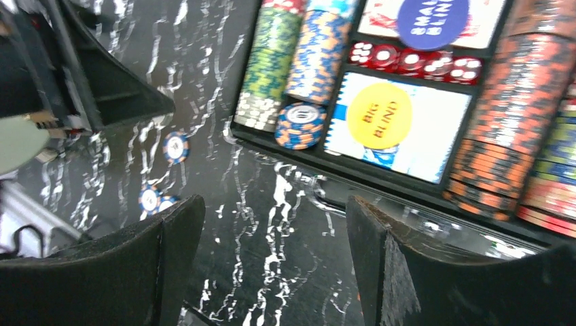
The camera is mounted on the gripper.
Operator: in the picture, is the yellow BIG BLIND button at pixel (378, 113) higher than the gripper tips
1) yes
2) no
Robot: 1) yes
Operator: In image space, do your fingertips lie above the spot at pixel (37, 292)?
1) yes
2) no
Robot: 1) yes
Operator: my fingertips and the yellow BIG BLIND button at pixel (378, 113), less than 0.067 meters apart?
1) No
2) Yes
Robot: 1) No
